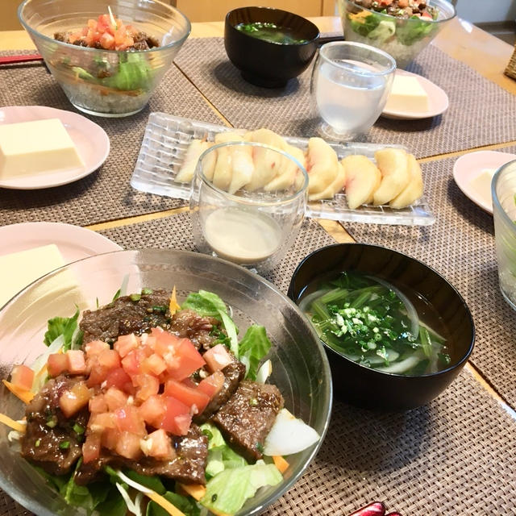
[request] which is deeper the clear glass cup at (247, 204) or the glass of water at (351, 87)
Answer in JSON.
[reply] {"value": "glass of water"}
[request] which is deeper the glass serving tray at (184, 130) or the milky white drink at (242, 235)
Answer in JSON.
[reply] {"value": "glass serving tray"}
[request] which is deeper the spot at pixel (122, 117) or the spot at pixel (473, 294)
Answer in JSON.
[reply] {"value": "spot at pixel (122, 117)"}
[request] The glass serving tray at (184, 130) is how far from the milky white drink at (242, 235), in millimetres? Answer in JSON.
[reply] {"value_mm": 194}
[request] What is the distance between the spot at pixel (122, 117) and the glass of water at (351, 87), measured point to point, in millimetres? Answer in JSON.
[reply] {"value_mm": 229}
